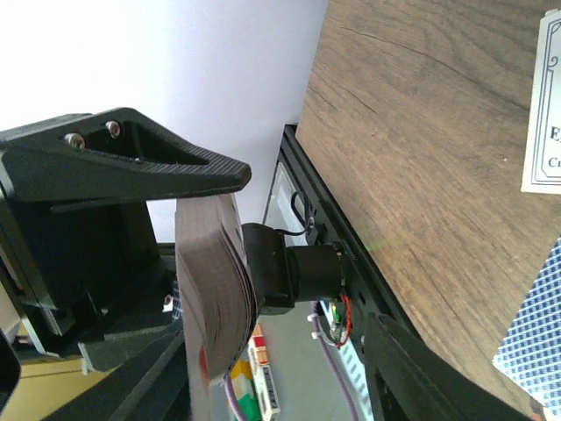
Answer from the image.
<question>How long would a straight line from the point at [74, 275] to the point at [205, 115] be, in inches? No need to be exact. Tell me briefly.</question>
<answer>roughly 18 in</answer>
<question>I'd like the distance from the camera to the point at [317, 150]. Use inches. No need to be exact. Tell me briefly.</question>
<answer>Looks like 19 in.</answer>
<question>How far is the point at [331, 212] from me, looking through this camera, in inches? No need to be exact. Tell me briefly.</question>
<answer>About 17 in.</answer>
<question>How far is the point at [372, 113] from me, looking through this camera, in inches? No need to be exact. Tell me briefly.</question>
<answer>It's about 14 in away.</answer>
<question>Need the farther of the point at [205, 115] and the point at [379, 144] from the camera. Tell me briefly.</question>
<answer>the point at [205, 115]</answer>
<question>Can you measure the point at [379, 144] to the point at [344, 165], in inches? No need to be exact. Tell me briefly.</question>
<answer>Roughly 3 in.</answer>
